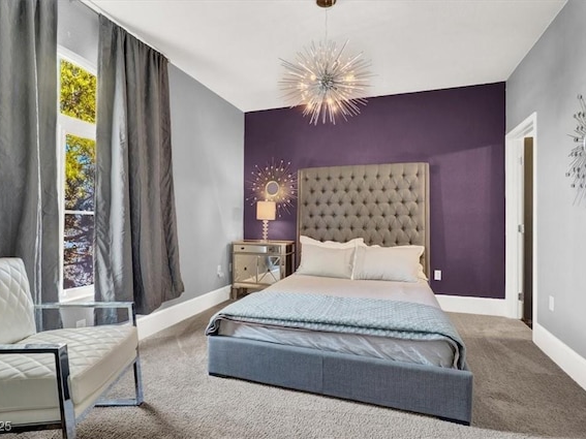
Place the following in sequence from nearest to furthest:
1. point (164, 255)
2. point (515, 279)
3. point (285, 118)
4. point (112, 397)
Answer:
point (112, 397), point (164, 255), point (515, 279), point (285, 118)

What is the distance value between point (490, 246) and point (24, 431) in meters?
4.34

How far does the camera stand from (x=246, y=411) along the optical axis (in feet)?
6.15

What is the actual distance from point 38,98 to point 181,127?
1559 millimetres

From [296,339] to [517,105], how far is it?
3.36 metres

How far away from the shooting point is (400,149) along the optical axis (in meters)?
4.21

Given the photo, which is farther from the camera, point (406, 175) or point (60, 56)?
point (406, 175)

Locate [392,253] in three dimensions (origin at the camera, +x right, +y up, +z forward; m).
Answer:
(1.05, -0.36, 3.45)

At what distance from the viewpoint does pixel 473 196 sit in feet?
13.0

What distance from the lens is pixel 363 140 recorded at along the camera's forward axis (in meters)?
4.35

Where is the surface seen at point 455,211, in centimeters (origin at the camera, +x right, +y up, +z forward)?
(199, 10, 401)

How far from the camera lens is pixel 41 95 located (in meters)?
2.07

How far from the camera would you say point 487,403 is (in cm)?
201

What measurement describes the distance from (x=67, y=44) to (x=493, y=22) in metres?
3.37

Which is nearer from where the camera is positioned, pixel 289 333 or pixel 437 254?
pixel 289 333

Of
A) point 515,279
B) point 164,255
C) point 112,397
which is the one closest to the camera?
point 112,397

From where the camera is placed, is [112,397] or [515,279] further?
[515,279]

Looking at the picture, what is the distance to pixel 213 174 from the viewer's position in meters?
4.17

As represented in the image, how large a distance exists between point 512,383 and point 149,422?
7.70 ft

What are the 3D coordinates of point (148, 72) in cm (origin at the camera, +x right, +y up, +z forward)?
(-136, 137, 297)

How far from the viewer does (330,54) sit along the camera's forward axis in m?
2.75

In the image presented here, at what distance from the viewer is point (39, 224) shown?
6.62 ft

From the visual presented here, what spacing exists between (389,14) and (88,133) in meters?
2.63
